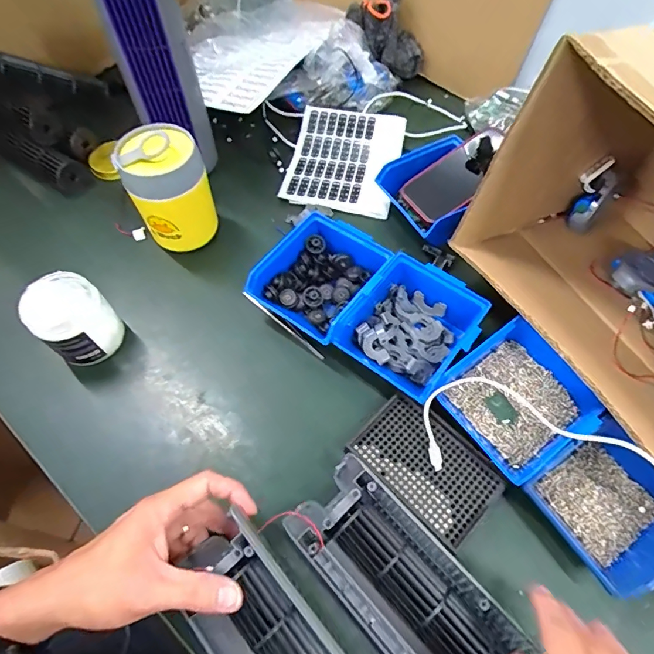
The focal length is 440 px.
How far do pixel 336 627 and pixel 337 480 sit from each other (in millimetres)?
120

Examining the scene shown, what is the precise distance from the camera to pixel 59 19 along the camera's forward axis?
707 millimetres

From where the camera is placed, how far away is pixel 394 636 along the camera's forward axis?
32.8 centimetres

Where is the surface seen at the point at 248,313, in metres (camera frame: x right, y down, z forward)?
(-0.100, -0.017, 0.555)

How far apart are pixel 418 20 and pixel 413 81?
261mm

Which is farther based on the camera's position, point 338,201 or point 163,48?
point 338,201

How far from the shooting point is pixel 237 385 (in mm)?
537

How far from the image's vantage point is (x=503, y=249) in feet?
1.71

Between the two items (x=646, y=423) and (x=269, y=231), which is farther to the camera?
(x=269, y=231)

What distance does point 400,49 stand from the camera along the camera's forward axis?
0.74m

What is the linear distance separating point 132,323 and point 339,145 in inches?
16.10

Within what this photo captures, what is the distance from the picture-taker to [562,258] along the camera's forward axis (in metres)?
0.53

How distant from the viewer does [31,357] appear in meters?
0.65

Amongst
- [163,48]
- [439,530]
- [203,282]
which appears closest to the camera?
[439,530]

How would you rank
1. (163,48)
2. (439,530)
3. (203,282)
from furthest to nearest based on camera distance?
(203,282), (163,48), (439,530)

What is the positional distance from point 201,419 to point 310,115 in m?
0.51

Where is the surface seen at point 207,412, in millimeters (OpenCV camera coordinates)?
(-128, 92, 469)

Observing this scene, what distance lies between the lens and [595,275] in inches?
20.53

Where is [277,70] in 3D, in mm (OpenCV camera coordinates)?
(-76, -391, 664)

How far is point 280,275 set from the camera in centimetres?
51.4

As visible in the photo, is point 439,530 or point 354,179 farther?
point 354,179

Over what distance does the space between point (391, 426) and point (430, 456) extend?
47 mm

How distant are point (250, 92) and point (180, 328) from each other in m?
0.35
